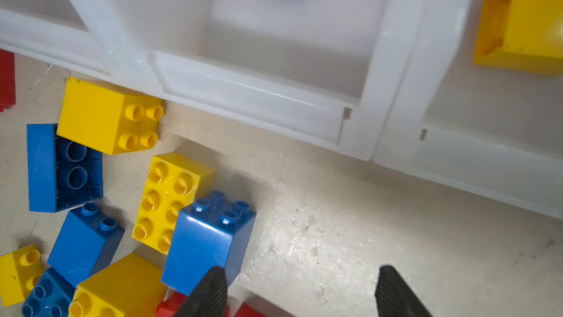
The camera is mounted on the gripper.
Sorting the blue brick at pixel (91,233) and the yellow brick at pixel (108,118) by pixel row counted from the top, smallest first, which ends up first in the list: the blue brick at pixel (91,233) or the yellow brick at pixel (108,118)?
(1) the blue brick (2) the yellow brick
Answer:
2
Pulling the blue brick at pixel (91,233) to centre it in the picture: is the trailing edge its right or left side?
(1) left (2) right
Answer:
1
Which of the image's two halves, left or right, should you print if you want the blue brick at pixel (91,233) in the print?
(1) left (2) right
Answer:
1
